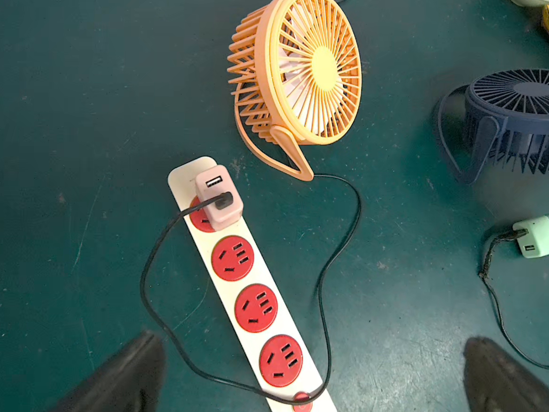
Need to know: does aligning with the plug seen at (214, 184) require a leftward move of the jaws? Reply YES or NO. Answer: YES
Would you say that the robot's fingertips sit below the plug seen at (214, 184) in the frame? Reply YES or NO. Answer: YES.
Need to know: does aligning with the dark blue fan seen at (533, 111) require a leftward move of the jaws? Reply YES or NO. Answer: NO
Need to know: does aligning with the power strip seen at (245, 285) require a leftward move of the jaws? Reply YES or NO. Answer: YES
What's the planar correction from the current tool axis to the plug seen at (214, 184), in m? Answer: In the end effector's frame, pointing the fingers straight at the plug seen at (214, 184) calls for a shift of 0.078 m left and 0.028 m down.
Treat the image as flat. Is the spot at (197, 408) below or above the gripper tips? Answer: The spot at (197, 408) appears below the gripper tips in the image.
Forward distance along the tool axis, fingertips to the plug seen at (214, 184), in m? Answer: Something like 0.153 m.
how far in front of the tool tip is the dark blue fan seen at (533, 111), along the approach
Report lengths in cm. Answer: 24.7 cm from the fingertips.
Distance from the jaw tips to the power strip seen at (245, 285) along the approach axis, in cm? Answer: The power strip seen at (245, 285): 13.9 cm.
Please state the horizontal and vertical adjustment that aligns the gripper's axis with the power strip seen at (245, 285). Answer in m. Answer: Move the gripper 0.059 m left and 0.114 m down.
